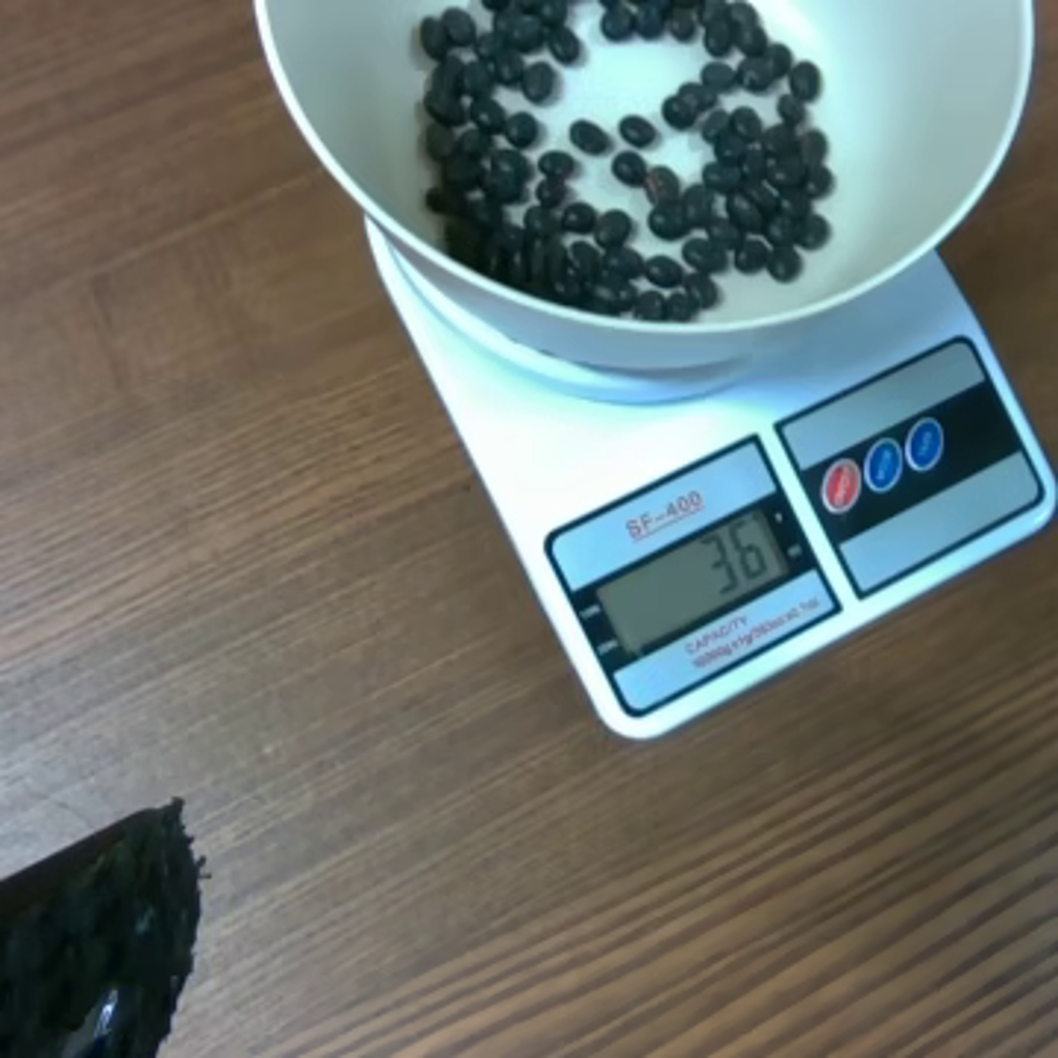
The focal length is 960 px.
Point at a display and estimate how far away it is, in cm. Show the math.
Pixel: (721, 568)
Endpoints: (613, 623), (775, 539)
Apparent size = sqrt((775 - 613)^2 + (623 - 539)^2) = 182 px
True size: about 5.1 cm
Distance = focal length * true size / apparent size = 960 * 5.1 / 182 = 26.9 cm
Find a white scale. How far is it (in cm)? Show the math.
Pixel: (739, 504)
Endpoints: (493, 493), (942, 268)
Apparent size = sqrt((942 - 493)^2 + (493 - 268)^2) = 502 px
True size: about 14.8 cm
Distance = focal length * true size / apparent size = 960 * 14.8 / 502 = 28.3 cm
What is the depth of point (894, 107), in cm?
25.4
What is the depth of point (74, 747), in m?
0.253
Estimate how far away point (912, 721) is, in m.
0.281
